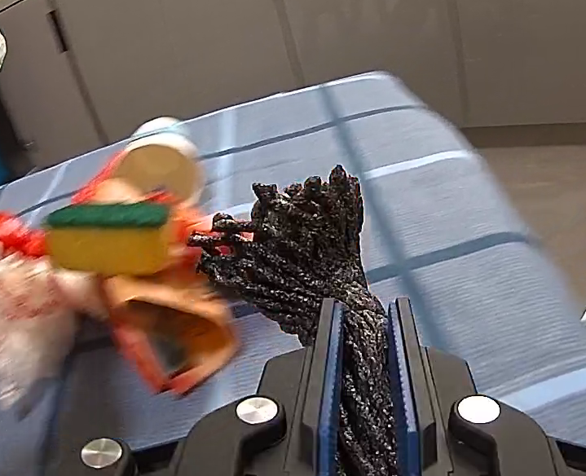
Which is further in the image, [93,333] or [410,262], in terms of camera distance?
[93,333]

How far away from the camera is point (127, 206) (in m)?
0.256

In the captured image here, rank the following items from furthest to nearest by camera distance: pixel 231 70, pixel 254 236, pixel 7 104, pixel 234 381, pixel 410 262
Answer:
pixel 7 104 > pixel 231 70 > pixel 410 262 > pixel 234 381 > pixel 254 236

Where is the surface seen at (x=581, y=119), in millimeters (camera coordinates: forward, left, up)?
(1068, -706, 284)

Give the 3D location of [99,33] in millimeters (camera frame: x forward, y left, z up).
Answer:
(1416, 628, 622)

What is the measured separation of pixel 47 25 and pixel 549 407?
5.819 feet

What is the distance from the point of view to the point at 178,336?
0.242 meters

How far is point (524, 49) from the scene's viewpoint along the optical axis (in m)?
1.018

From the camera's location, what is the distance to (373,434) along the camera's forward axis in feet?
0.336

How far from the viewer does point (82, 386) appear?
0.264 metres

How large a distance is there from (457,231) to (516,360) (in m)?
0.100

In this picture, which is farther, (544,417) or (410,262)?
(410,262)

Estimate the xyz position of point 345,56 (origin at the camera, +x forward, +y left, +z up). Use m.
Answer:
(1.198, -0.125, 0.452)

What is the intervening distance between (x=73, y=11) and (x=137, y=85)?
0.338 meters

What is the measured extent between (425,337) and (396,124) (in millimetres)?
234

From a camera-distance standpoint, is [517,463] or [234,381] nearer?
[517,463]

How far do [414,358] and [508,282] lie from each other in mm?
165

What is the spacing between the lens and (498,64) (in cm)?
106.8

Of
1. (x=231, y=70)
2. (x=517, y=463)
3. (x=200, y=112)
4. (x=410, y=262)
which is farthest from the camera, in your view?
(x=200, y=112)

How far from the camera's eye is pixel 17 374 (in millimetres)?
254

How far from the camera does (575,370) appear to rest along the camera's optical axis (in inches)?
7.12

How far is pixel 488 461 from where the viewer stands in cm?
6.7
